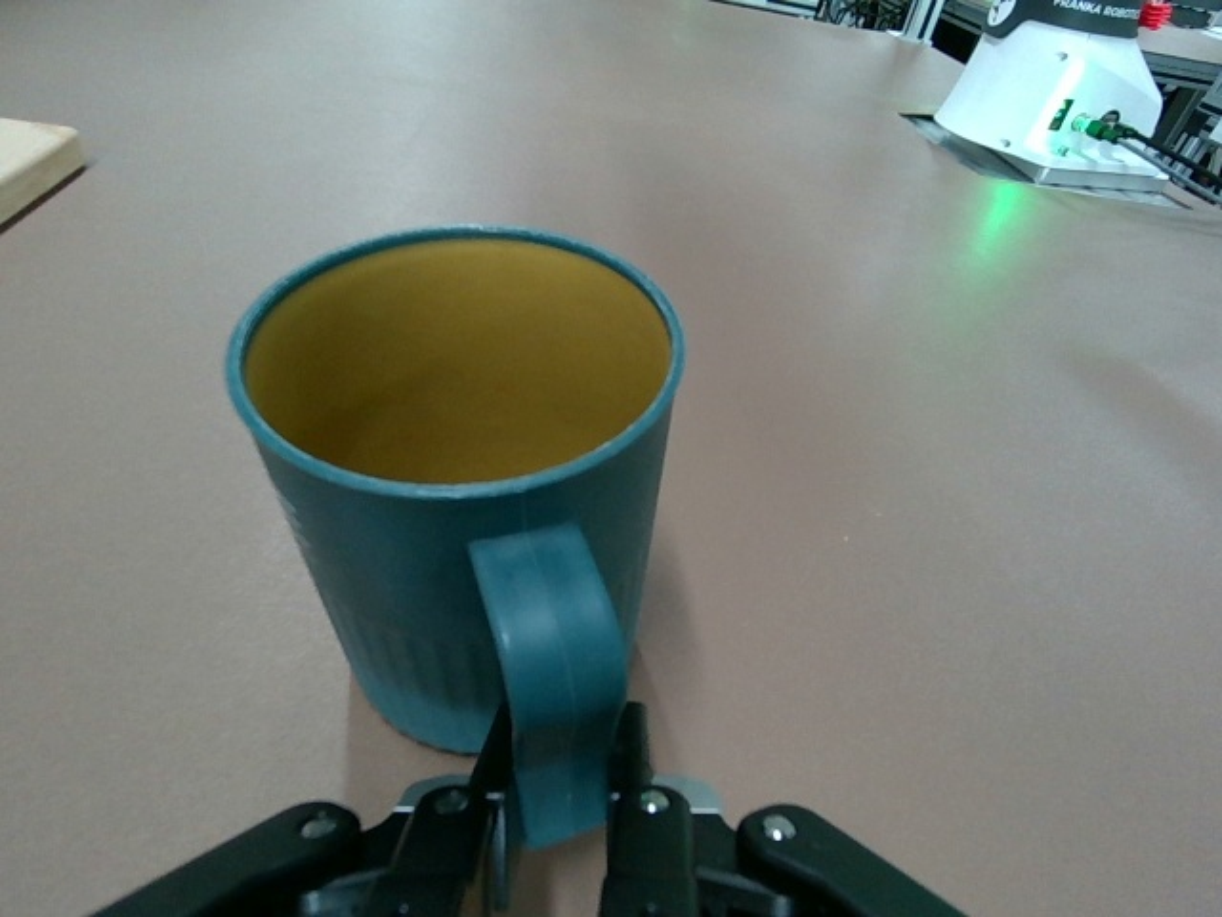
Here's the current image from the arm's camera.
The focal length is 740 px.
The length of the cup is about 4.2 in.
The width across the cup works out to 2.6 in.
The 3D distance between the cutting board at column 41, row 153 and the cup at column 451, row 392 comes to 12.9 in.
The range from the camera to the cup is 6.4 in.
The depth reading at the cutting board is 13.7 in.
